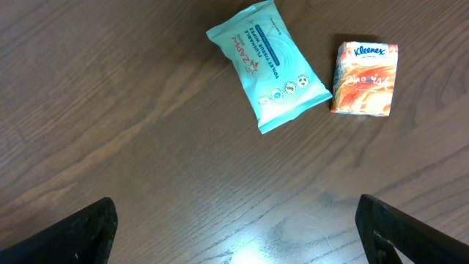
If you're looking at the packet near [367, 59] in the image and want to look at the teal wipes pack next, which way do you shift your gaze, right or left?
Left.
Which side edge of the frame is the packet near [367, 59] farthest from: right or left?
Left.
